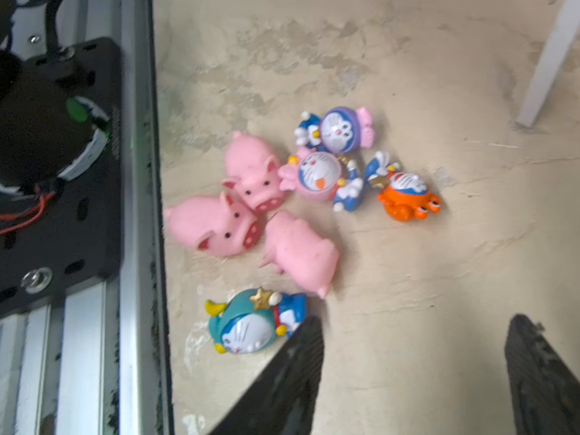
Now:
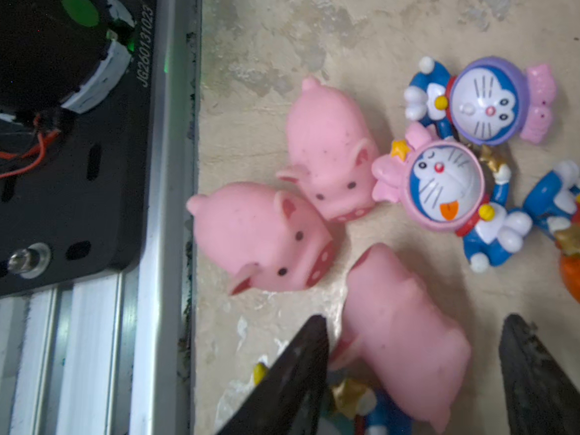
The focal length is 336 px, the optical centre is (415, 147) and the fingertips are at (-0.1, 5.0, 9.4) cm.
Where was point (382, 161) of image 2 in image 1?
[284, 168]
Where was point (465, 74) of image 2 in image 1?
[325, 117]
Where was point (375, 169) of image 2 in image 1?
[280, 172]
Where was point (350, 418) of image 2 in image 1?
[267, 308]
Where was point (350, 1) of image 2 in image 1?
[261, 89]
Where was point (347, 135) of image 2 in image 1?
[262, 156]
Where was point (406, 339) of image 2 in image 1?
[298, 241]
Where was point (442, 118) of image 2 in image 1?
[318, 143]
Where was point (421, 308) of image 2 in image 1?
[306, 229]
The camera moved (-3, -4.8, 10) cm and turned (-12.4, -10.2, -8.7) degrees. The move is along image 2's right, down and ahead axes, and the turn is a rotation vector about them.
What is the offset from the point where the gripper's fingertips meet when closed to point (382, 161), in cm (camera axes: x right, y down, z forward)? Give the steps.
Same point in image 1: (284, 168)
Lens distortion: small
Without the rotation = (284, 168) rotated by (12.4, 10.2, 8.7) degrees = (351, 81)
Parallax in y = 81 − 161 = -80 px
Pixels from centre = 81 − 147 = -66 px
Depth = (focal length × move down − pixels from centre × move ahead) ÷ parallax = (336 × (-4.8) − (-66) × 10) ÷ (-80) = (-1612.8 − (-660)) ÷ (-80) = -952.8 ÷ (-80) = 11.9 cm
Right of the camera = (x − centre x) × depth ÷ focal length = (382 − 415) × 11.9 ÷ 336 = -1.2 cm
Down from the camera = (y − centre y) × depth ÷ focal length = (161 − 147) × 11.9 ÷ 336 = 0.5 cm
From the fingertips = (right, down, depth) − fingertips = (-1.2, 0.5, 11.9) − (-0.1, 5.0, 9.4) = (-1.1, -4.5, 2.5) cm
Is that point where the fingertips would close? no
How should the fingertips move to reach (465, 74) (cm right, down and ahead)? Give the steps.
Same point in image 1: (325, 117)
Lens distortion: small
Without the rotation = (325, 117) rotated by (12.4, 10.2, 8.7) degrees = (395, 34)
Parallax in x = 395 − 465 = -70 px
Pixels from centre = 395 − 415 = -20 px
Depth = (focal length × move right − pixels from centre × move ahead) ÷ parallax = (336 × (-3) − (-20) × 10) ÷ (-70) = (-1008 − (-200)) ÷ (-70) = -808 ÷ (-70) = 11.5 cm
Right of the camera = (x − centre x) × depth ÷ focal length = (465 − 415) × 11.5 ÷ 336 = 1.7 cm
Down from the camera = (y − centre y) × depth ÷ focal length = (74 − 147) × 11.5 ÷ 336 = -2.5 cm
From the fingertips = (right, down, depth) − fingertips = (1.7, -2.5, 11.5) − (-0.1, 5.0, 9.4) = (1.8, -7.5, 2.1) cm
Is that point where the fingertips would close? no
